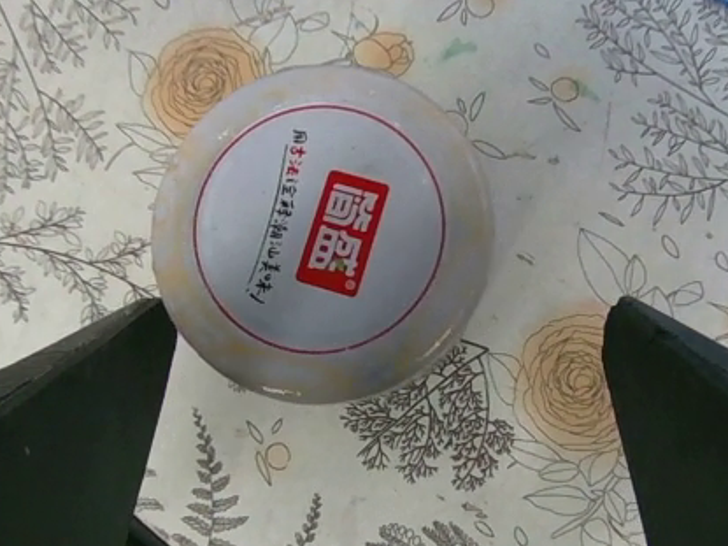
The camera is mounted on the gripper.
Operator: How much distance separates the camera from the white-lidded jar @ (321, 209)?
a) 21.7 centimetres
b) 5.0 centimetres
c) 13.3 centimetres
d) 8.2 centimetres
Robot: c) 13.3 centimetres
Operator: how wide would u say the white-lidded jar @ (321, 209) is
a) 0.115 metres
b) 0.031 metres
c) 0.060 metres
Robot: c) 0.060 metres
